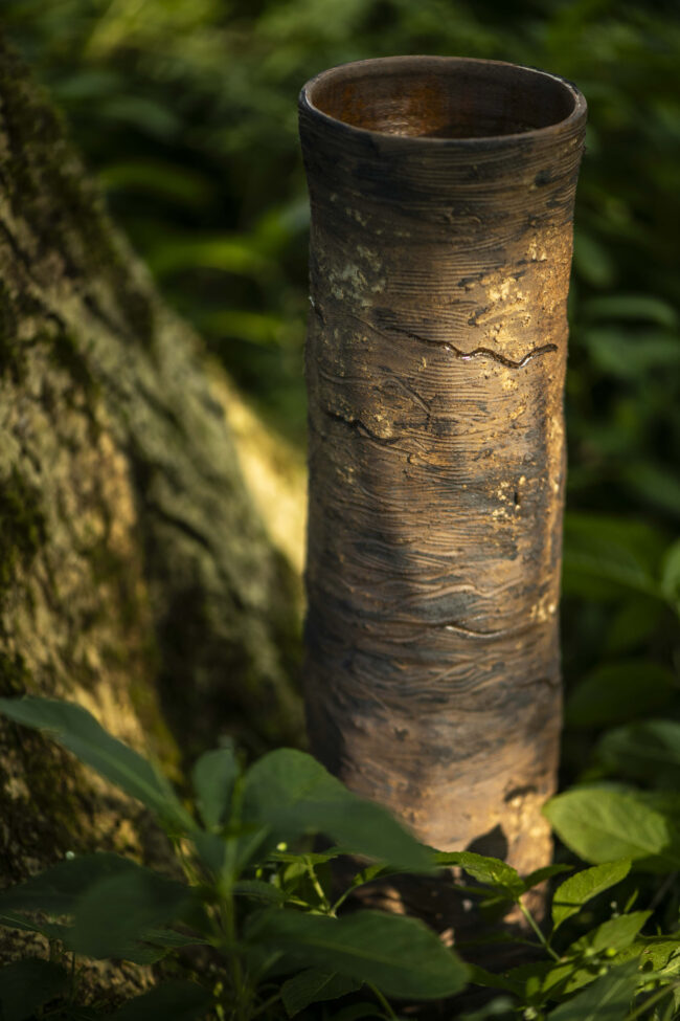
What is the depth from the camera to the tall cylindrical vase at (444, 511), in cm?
127.9
